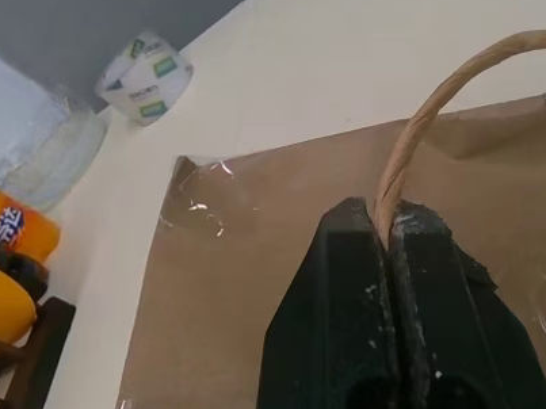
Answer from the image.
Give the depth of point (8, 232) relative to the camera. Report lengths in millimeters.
Point (8, 232) sits about 528 millimeters away.

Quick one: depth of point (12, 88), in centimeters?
Maybe 78.9 centimeters.

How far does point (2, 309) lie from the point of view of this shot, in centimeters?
40.1 centimeters or so.

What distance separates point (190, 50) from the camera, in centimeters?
The depth is 63.4 centimeters.

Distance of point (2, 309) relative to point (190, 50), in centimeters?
It's about 35.8 centimeters.

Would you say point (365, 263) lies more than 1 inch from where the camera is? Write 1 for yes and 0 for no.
1

